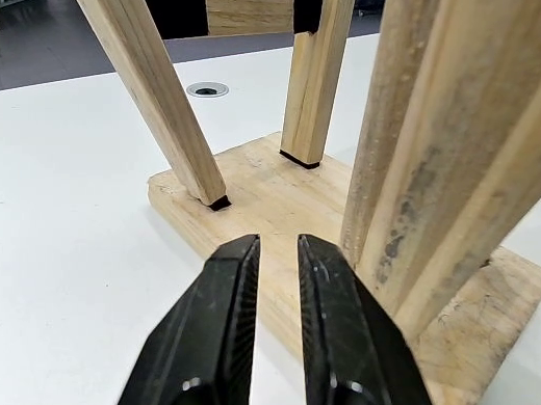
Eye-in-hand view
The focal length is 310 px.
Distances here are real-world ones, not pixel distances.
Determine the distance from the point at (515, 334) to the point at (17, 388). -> around 240 millimetres
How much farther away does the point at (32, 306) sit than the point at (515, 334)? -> around 42 millimetres
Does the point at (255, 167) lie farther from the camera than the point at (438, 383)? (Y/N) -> Y
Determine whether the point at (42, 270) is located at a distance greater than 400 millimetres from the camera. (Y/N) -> N
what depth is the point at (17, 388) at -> around 148 millimetres
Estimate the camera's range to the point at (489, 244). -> around 89 millimetres
